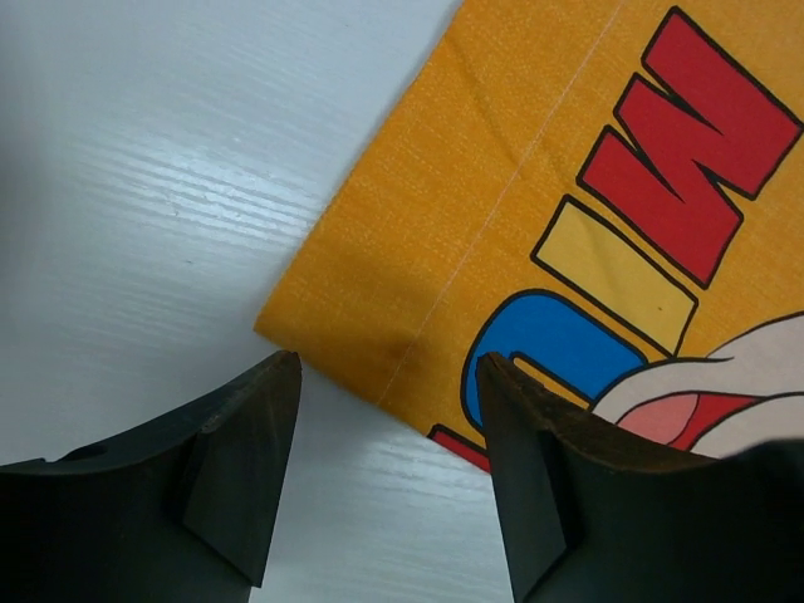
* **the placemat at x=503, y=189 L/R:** right
